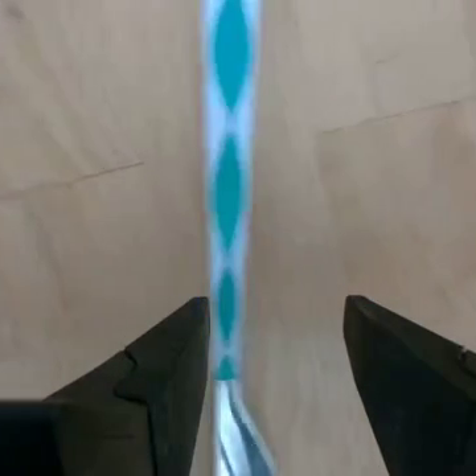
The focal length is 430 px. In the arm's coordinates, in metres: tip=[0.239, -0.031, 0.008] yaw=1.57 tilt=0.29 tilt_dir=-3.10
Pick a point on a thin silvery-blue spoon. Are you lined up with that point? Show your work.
Thin silvery-blue spoon: pixel (230, 198)
Going straight down, the gripper lands at: (270, 300)
Error right in the picture ~ -0.012 m
Error up in the picture ~ 0.029 m
Picture right, in the arm's axes = (cos(yaw), sin(yaw)) = (cos(1.57), sin(1.57)) = (0.001, 1.000)
Picture up, in the arm's axes = (-sin(yaw), cos(yaw)) = (-1.000, 0.001)
Move = error right * picture right + error up * picture up = -0.012 * (0.001, 1.000) + 0.029 * (-1.000, 0.001) = (-0.029, -0.012) m
Goal = tip + move = (0.239, -0.031) + (-0.029, -0.012) = (0.210, -0.043) m
Length of the move = sqrt((-0.029)**2 + (-0.012)**2) = 0.031 m
Lined up (within 0.02 m)? 0.031 >= 0.02, so no
